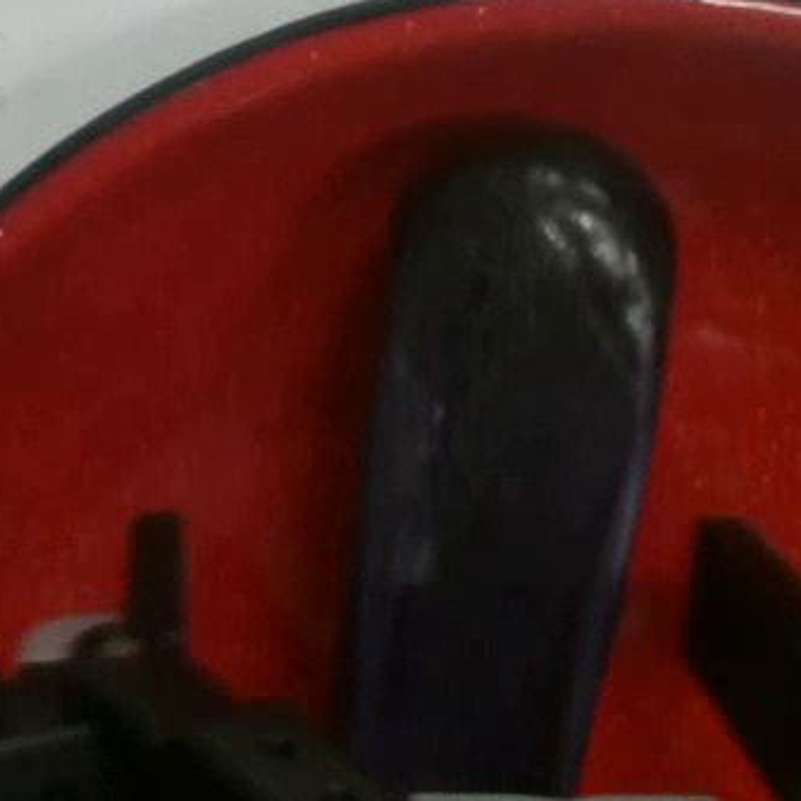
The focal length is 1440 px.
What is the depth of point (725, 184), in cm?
20.8
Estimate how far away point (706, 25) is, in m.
0.19
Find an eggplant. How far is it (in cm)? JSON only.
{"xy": [518, 435], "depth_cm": 18.2}
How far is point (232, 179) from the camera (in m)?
0.21
